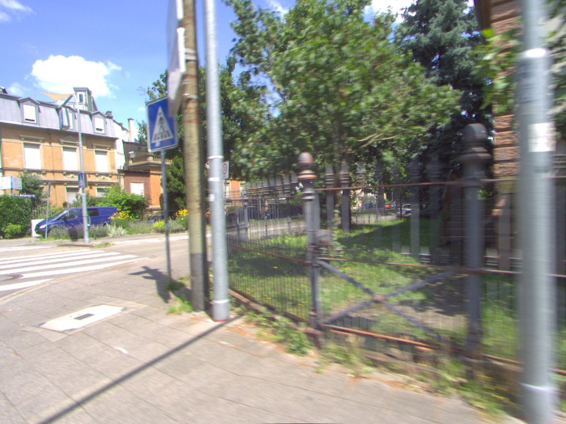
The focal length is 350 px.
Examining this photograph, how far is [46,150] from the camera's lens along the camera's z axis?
2848 centimetres

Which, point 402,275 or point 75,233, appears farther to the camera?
point 75,233

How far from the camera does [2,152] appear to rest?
26.5m

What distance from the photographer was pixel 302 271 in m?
5.56

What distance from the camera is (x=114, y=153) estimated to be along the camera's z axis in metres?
32.9

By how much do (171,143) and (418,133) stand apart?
3904 millimetres

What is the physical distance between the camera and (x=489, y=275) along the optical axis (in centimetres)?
478

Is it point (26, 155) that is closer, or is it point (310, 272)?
point (310, 272)

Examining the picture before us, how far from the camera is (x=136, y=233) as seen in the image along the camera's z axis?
21.1 metres

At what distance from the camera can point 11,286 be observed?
727 centimetres

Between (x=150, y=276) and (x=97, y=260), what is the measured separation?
14.0 ft

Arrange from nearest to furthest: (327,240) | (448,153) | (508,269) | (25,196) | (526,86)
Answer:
(526,86) → (327,240) → (508,269) → (448,153) → (25,196)

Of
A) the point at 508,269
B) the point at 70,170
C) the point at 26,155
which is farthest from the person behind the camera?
the point at 70,170

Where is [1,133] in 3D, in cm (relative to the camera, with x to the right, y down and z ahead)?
(-2079, -561, 2678)

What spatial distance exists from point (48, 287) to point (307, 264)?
525cm

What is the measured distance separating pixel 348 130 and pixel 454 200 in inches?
280

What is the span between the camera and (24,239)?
72.7ft

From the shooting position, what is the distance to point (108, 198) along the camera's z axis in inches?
1216

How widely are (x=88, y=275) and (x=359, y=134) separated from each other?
22.6 feet

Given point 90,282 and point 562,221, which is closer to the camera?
point 562,221

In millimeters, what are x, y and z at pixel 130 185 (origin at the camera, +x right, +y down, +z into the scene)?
(-14495, -2418, 33911)

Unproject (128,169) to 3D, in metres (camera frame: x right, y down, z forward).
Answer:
(-16.70, -4.37, 38.48)

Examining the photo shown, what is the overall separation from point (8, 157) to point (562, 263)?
108 feet
